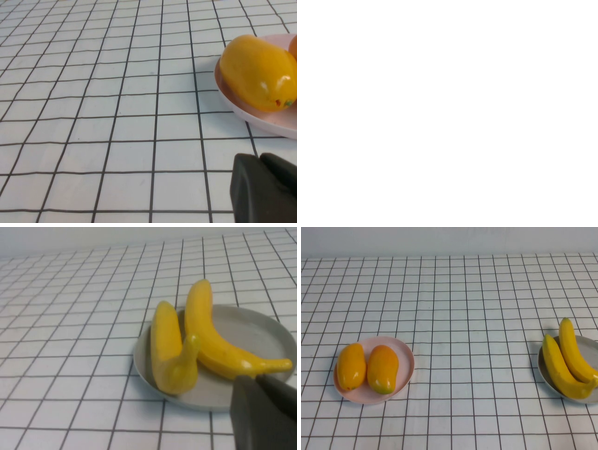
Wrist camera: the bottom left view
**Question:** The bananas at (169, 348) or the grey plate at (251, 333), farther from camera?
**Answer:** The farther one is the grey plate.

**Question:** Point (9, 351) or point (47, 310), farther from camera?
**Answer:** The farther one is point (47, 310).

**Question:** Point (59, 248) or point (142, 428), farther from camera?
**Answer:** The farther one is point (59, 248).

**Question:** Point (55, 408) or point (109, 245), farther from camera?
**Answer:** The farther one is point (109, 245).

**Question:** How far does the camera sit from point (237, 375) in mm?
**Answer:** I'd estimate 302mm.

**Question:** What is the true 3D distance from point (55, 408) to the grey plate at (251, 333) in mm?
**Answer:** Close to 270mm.

